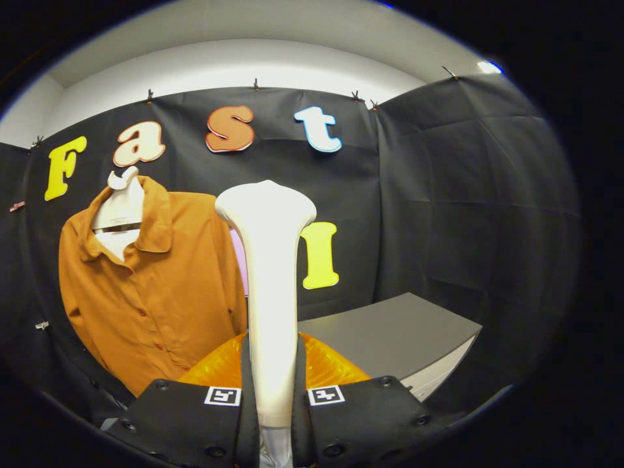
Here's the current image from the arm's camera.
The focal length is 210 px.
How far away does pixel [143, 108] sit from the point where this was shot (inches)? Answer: 21.4in
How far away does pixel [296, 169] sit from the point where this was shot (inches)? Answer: 31.9in
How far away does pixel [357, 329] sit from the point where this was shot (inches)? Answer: 17.7in
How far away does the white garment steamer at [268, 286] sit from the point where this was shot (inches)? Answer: 4.5in
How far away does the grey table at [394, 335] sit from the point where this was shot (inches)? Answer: 15.8in
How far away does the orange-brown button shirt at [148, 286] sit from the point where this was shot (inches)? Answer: 11.3in
